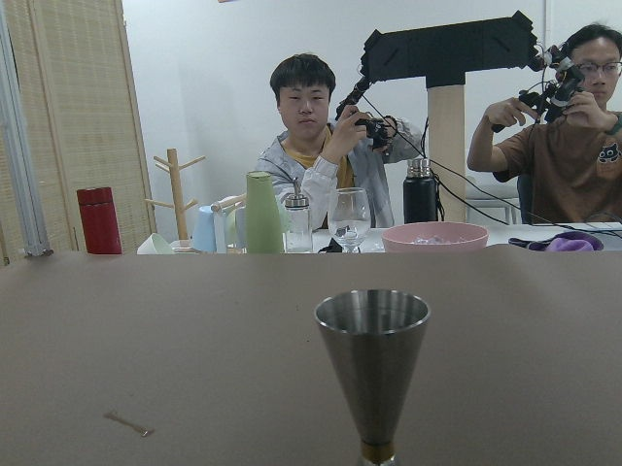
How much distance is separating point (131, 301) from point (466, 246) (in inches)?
20.87

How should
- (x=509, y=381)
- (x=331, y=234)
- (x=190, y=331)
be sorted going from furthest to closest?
(x=331, y=234), (x=190, y=331), (x=509, y=381)

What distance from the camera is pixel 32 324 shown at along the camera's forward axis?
0.520 metres

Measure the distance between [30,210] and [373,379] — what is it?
2.847ft

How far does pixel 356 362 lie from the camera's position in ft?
0.560

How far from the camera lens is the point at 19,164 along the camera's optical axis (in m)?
0.816

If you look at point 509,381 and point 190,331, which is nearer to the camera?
point 509,381

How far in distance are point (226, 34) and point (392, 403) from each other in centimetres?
274.8

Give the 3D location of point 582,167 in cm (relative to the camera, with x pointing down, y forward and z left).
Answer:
(-22.5, 148.7, -89.4)

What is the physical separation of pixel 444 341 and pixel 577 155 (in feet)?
4.495

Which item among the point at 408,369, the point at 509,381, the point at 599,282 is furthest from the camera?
the point at 599,282

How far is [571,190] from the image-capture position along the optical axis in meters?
1.521

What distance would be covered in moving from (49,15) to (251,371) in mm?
1729

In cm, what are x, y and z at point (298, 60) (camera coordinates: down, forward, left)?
(-50.9, 131.3, 3.7)

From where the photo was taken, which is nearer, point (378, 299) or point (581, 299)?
point (378, 299)

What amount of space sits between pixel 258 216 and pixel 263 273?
0.173 metres

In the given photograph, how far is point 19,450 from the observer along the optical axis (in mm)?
295

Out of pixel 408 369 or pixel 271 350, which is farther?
pixel 271 350

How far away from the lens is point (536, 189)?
161.7cm

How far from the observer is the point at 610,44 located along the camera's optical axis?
1.454 m

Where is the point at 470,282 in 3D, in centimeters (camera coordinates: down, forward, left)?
(5.8, 54.8, -19.3)

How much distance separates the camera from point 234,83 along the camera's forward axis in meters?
2.636

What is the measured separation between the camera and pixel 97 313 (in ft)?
1.782
